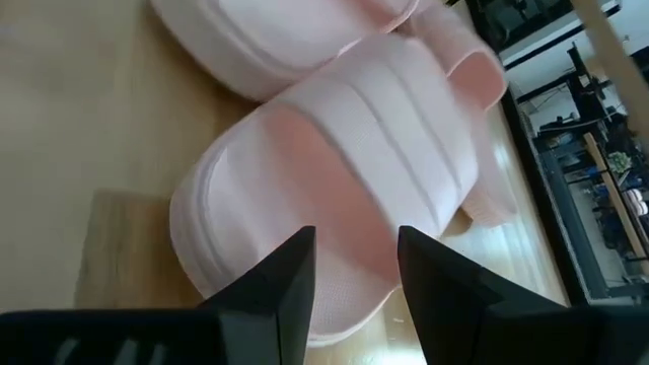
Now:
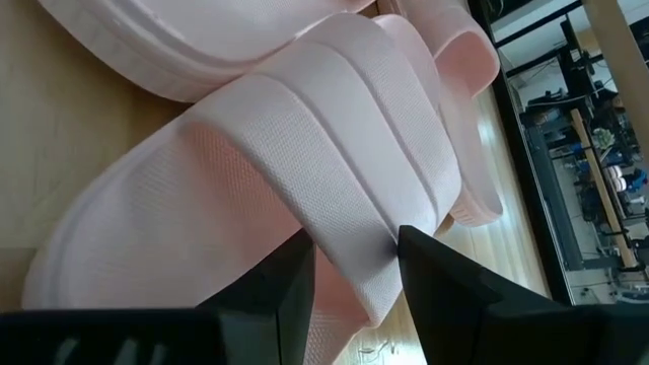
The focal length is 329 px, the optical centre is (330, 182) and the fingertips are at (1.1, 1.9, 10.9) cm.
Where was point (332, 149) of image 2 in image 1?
[381, 133]
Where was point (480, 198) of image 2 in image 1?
[495, 198]
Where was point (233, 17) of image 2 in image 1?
[293, 36]
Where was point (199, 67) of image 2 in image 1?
[274, 71]
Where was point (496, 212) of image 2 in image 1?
[510, 211]
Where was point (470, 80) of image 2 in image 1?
[480, 96]
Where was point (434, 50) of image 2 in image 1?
[447, 68]
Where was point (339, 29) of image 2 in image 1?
[378, 44]
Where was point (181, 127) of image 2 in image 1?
[264, 112]
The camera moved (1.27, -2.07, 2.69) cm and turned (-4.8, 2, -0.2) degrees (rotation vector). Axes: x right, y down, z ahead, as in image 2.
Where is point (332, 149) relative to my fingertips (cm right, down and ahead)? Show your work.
Same point in image 1: (381, 133)
Lens distortion: small
Corrected for the turn = (381, 133) rotated by (4.8, -2, 0.2) degrees = (370, 105)
Disparity in y = 105 − 149 = -44 px
Pixels from centre = 105 − 182 = -77 px
Depth = (focal length × move down − pixels from centre × move ahead) / disparity = (329 × (-2.07) − (-77) × 2.69) / (-44) = (-681.03 − (-207.13)) / (-44) = -473.9 / (-44) = 10.8 cm
Right of the camera = (x − centre x) × depth / focal length = (332 − 330) × 10.8 / 329 = 0.1 cm
Down from the camera = (y − centre y) × depth / focal length = (149 − 182) × 10.8 / 329 = -1.1 cm
Offset = (right, down, depth) − fingertips = (0.1, -1.1, 10.8) − (1.1, 1.9, 10.9) = (-1.0, -3.0, -0.1) cm
Between the fingers? no
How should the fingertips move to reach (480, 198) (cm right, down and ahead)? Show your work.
Same point in image 1: (495, 198)
Lens distortion: small
Corrected for the turn = (495, 198) rotated by (4.8, -2, 0.2) degrees = (481, 171)
Disparity in y = 171 − 198 = -27 px
Pixels from centre = 171 − 182 = -11 px
Depth = (focal length × move down − pixels from centre × move ahead) / disparity = (329 × (-2.07) − (-11) × 2.69) / (-27) = (-681.03 − (-29.59)) / (-27) = -651.44 / (-27) = 24.1 cm
Right of the camera = (x − centre x) × depth / focal length = (480 − 330) × 24.1 / 329 = 11.0 cm
Down from the camera = (y − centre y) × depth / focal length = (198 − 182) × 24.1 / 329 = 1.2 cm
Offset = (right, down, depth) − fingertips = (11.0, 1.2, 24.1) − (1.1, 1.9, 10.9) = (9.9, -0.7, 13.2) cm
Between the fingers? no
